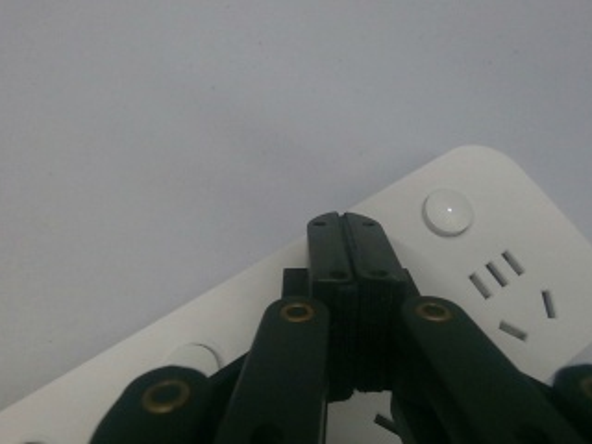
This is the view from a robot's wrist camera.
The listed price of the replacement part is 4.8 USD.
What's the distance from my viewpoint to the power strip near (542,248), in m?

approximately 0.114 meters

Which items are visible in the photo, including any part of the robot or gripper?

A power strip and a black gripper

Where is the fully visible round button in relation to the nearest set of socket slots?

The round button is next to the set of socket slots, on the same white panel.

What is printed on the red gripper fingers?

The gripper fingers are black, with no visible print.

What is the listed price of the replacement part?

4.8 USD

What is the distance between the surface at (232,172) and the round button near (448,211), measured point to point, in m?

approximately 0.080 meters

